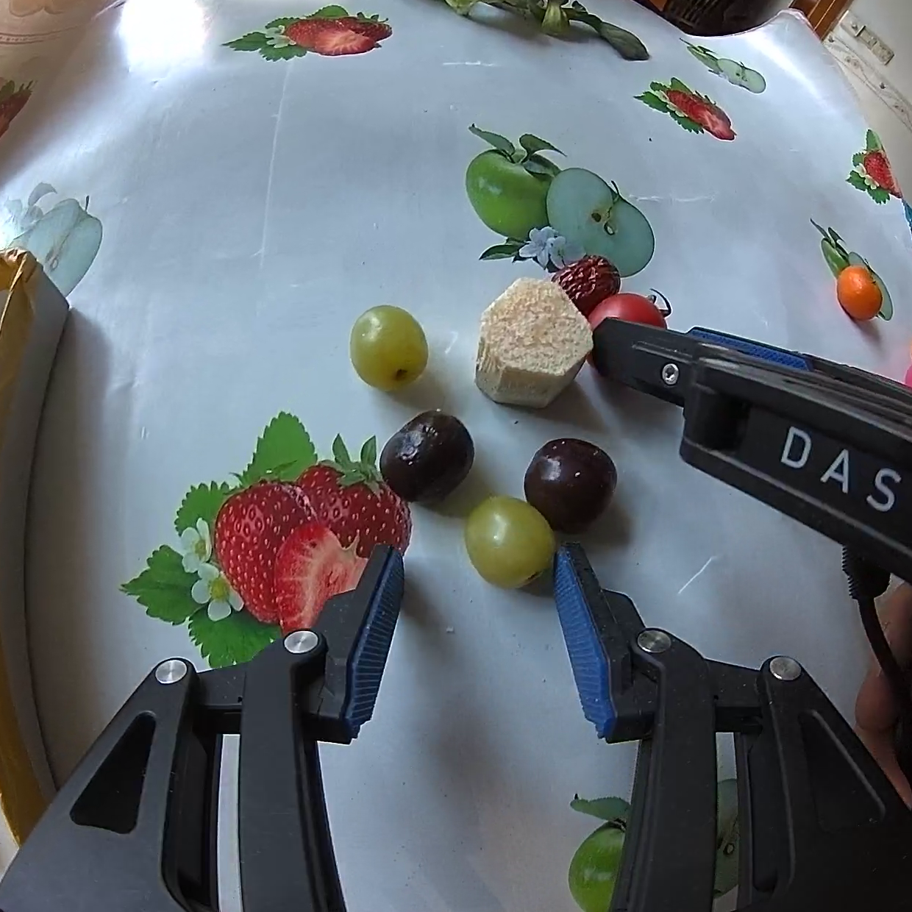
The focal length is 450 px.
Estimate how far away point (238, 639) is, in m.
0.11
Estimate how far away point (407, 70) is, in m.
0.18
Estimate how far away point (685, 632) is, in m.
0.13
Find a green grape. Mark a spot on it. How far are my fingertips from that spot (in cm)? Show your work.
Where the fingertips would meet: at (476, 556), depth ~ 13.1 cm
Green grape: at (387, 346), depth ~ 13.0 cm
Ahead = object depth - fingertip depth = 13.0 - 13.1 = -0.1 cm
Right of the fingertips ~ -2.6 cm
Down from the fingertips ~ -6.2 cm
Total distance = sqrt(ahead**2 + right**2 + down**2) = sqrt((-0.1)**2 + (-2.6)**2 + (-6.2)**2) = 6.7 cm
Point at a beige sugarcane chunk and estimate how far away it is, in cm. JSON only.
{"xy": [534, 335], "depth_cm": 12.6}
